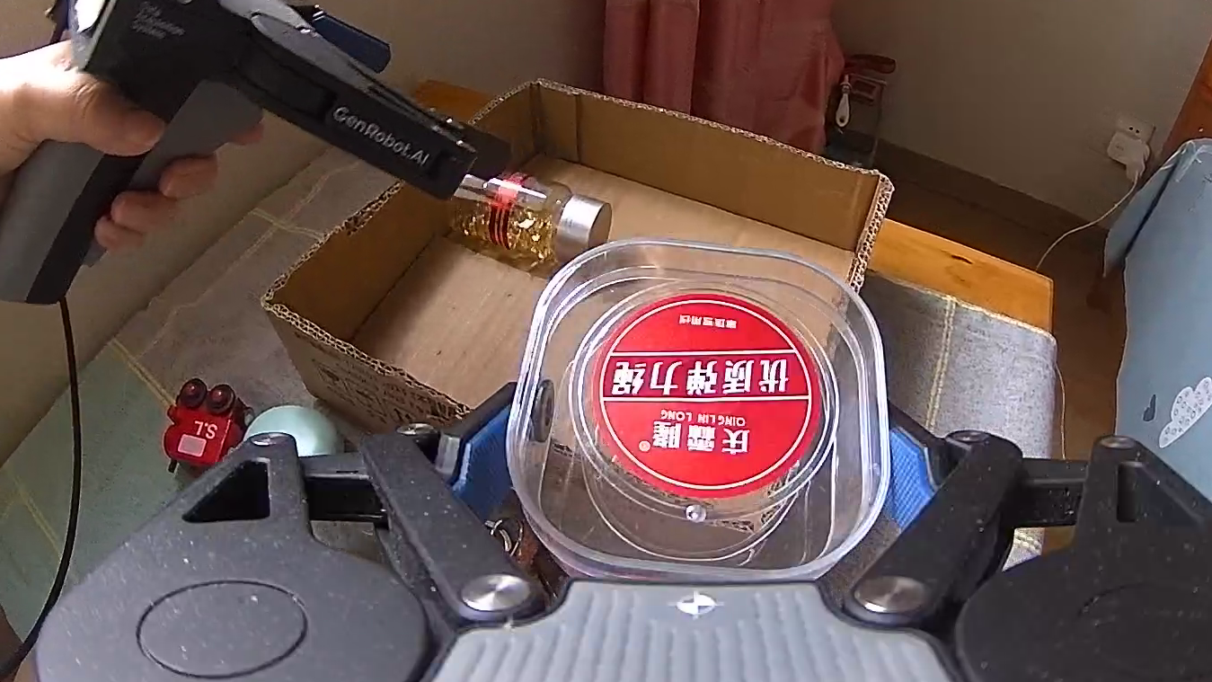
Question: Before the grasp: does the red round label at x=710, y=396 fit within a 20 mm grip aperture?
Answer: no

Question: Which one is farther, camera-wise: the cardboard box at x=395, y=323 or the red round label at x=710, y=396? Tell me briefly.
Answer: My answer is the cardboard box.

